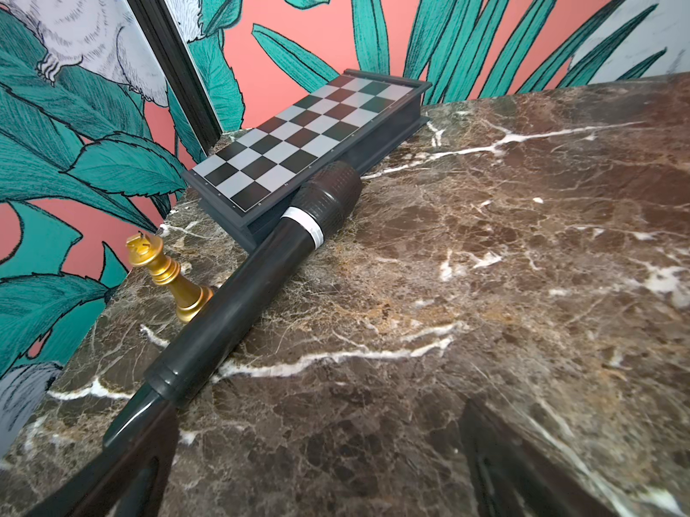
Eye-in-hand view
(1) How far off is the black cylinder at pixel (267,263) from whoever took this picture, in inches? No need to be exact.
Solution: about 8in
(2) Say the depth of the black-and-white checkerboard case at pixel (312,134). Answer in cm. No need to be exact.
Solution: about 29cm
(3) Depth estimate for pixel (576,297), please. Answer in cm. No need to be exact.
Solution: about 19cm
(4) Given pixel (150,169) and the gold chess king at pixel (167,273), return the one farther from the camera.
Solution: pixel (150,169)
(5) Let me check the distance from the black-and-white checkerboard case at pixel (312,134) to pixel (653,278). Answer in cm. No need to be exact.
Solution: about 27cm
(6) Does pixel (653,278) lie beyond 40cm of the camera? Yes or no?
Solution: no
